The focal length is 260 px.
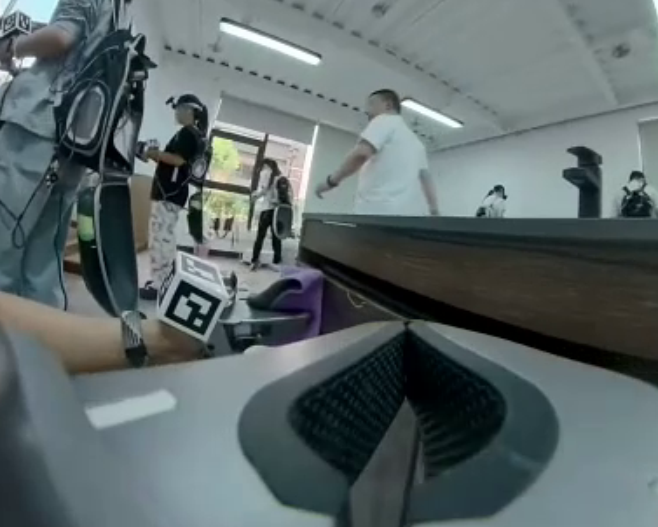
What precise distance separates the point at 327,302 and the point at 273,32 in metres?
3.62

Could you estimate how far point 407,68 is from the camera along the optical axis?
2.62 meters

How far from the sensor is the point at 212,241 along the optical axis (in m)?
4.31

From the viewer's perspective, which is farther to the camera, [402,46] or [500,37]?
[402,46]

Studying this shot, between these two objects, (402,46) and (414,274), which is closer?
(414,274)

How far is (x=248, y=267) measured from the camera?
3.82 metres

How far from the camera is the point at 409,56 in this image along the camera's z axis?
247.6cm

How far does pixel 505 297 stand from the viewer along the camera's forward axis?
0.476ft

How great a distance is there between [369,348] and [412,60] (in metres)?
3.63

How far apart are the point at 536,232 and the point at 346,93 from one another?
4.70 m

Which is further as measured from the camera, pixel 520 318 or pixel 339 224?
pixel 339 224

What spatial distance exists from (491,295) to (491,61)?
11.565 feet

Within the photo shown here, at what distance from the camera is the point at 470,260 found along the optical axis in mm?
171

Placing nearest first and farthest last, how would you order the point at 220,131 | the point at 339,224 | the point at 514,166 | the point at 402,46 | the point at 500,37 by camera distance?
the point at 339,224 → the point at 500,37 → the point at 402,46 → the point at 514,166 → the point at 220,131

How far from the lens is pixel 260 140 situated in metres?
4.38

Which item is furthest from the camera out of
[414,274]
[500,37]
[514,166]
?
[514,166]

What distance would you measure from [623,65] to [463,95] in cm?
228.2

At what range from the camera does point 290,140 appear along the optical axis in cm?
453.8

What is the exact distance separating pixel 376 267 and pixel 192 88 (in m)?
4.92

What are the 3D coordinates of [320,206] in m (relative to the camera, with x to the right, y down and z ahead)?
(-0.186, -1.053, 5.000)

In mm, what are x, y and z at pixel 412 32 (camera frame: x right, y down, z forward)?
(766, -2465, 2035)

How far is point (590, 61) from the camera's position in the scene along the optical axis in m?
1.26

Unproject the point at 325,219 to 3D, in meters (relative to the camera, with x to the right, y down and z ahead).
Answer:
(-0.007, -0.072, 0.437)
